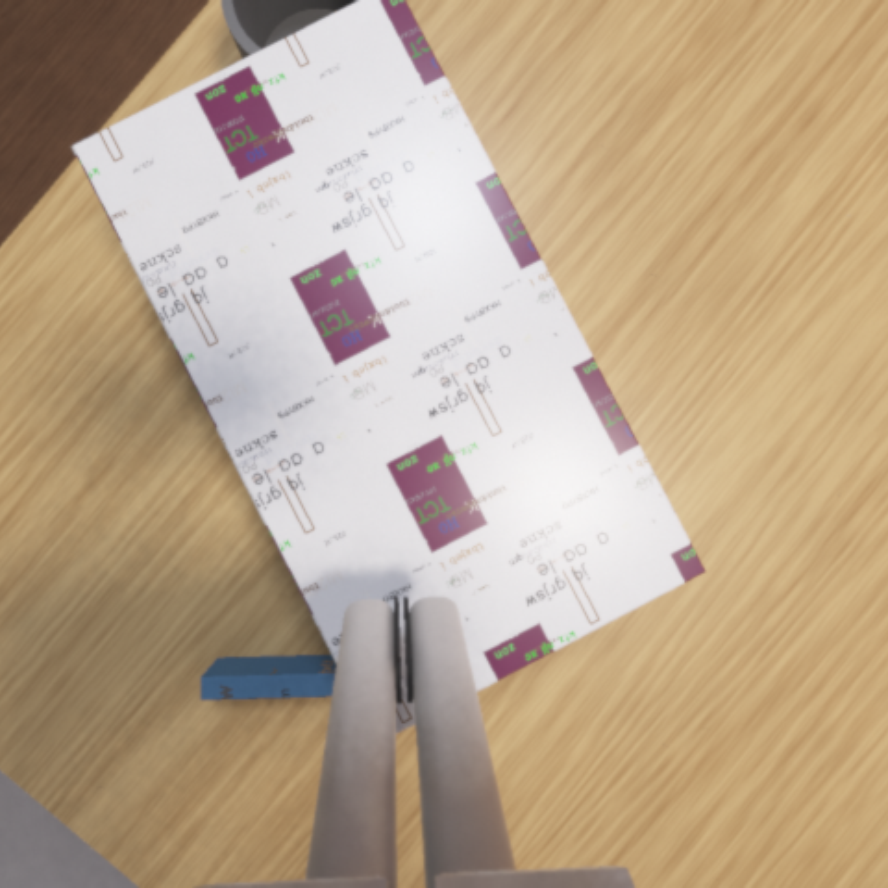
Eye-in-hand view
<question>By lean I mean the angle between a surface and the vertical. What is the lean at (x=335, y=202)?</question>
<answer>About 90 deg</answer>
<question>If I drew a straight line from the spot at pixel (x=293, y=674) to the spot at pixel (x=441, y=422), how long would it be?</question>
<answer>About 120 millimeters</answer>
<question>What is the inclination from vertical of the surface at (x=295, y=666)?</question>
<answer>About 1 deg</answer>
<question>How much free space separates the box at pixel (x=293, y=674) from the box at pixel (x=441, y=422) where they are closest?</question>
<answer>About 14 millimeters</answer>
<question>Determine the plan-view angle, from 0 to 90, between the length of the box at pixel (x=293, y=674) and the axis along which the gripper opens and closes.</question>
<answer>About 1 deg</answer>
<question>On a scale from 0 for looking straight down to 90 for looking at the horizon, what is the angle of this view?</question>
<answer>About 5 deg</answer>
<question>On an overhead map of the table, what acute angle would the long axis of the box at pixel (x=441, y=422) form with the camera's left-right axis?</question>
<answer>About 63 deg</answer>
